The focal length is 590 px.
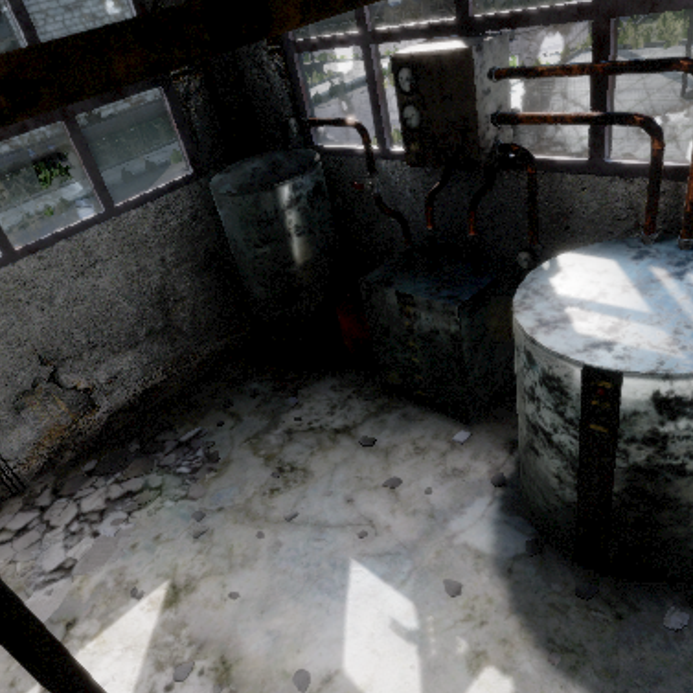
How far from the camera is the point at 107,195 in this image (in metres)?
7.48

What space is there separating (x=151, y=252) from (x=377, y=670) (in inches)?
233

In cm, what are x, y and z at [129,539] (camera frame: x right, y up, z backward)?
(-242, -217, -635)

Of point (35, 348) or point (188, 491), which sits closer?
point (188, 491)

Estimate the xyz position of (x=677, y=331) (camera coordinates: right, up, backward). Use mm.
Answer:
(2200, 77, -3955)

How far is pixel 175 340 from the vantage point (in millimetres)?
8557

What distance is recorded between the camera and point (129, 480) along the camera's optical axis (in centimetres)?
712

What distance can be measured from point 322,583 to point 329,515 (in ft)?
2.74

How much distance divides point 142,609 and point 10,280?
407 cm

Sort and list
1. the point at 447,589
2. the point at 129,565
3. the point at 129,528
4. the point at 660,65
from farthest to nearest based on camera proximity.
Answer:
the point at 129,528, the point at 129,565, the point at 447,589, the point at 660,65

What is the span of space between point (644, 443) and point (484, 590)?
1.95 m

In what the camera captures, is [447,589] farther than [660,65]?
Yes

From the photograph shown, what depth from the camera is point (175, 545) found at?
615 cm

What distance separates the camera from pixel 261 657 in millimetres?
4836

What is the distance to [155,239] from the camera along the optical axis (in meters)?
7.99

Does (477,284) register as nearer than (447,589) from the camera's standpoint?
No

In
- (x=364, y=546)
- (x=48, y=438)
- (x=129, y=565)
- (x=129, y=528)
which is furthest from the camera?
(x=48, y=438)

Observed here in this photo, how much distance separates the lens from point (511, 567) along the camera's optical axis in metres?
5.10

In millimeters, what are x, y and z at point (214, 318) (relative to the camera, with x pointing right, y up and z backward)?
(-1994, 367, -8907)

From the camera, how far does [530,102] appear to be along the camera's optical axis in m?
18.6

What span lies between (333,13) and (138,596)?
553 centimetres

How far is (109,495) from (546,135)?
13716mm

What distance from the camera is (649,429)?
389cm
